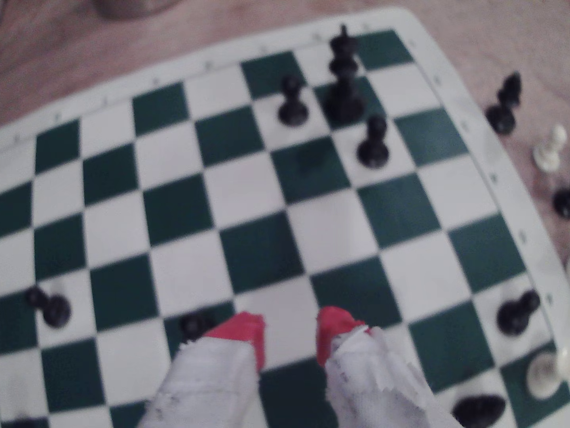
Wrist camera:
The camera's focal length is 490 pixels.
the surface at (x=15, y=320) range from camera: 9 inches
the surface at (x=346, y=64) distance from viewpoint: 9 inches
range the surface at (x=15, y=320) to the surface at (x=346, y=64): 9 inches
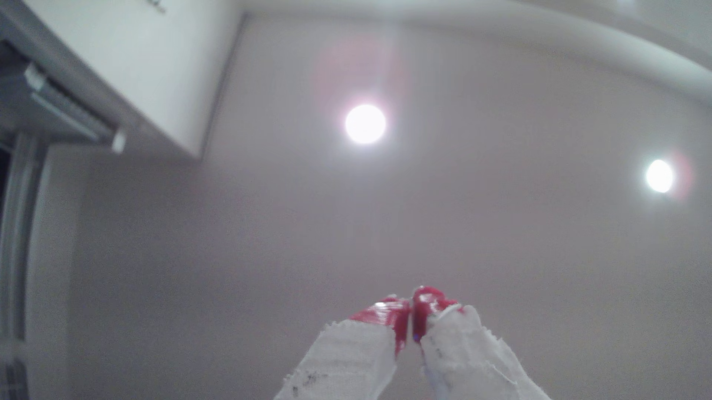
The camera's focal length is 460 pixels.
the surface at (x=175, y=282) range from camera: 32 inches
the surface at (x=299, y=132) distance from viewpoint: 35 inches
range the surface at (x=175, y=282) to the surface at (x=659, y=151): 44 inches
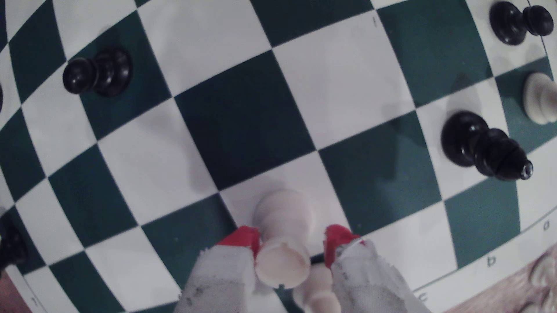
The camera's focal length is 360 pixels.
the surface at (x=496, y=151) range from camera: 3 inches
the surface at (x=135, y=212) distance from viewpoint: 5 inches
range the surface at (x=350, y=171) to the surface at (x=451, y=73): 2 inches
